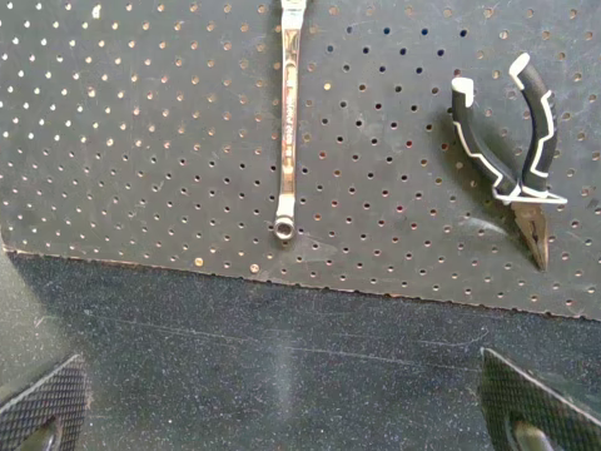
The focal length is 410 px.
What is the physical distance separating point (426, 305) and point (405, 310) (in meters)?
0.021

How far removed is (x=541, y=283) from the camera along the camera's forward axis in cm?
34.1

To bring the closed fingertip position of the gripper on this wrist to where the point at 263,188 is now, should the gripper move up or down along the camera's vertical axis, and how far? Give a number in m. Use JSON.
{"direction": "up", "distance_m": 0.067}

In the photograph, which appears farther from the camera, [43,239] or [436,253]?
[43,239]

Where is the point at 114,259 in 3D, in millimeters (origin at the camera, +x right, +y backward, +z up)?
(-181, -382, -33)

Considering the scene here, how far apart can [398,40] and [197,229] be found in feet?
0.730

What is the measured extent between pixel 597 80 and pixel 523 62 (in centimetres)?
7.4

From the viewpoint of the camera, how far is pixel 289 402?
264mm

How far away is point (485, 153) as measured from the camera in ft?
0.980

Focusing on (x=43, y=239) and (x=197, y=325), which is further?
(x=43, y=239)

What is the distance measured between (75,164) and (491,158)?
1.129ft

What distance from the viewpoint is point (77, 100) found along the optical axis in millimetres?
333

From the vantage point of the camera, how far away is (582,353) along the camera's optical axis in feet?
1.029

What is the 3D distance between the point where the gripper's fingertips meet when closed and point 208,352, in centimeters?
21.7

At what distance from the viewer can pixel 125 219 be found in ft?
1.201

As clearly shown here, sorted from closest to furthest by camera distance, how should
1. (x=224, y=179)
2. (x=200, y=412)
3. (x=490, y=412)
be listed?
(x=490, y=412)
(x=200, y=412)
(x=224, y=179)

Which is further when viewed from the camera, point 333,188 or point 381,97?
point 333,188

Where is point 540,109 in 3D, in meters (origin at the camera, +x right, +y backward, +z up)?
(0.149, -0.263, 0.073)

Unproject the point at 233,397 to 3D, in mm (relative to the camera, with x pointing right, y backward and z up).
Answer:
(-44, -264, -113)

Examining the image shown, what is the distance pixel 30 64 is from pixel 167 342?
26.0 cm

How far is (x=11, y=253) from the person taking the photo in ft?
1.285

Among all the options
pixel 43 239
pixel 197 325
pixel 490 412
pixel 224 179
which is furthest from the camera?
pixel 43 239

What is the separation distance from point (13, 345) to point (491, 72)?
0.403 meters

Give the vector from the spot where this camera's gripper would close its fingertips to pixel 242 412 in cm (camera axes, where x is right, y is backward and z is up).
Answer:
(-3.1, -15.9, -8.3)

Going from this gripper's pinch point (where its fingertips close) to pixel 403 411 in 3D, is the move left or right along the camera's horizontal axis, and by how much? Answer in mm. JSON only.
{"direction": "right", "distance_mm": 72}

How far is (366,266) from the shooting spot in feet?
1.160

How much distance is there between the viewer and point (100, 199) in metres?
0.362
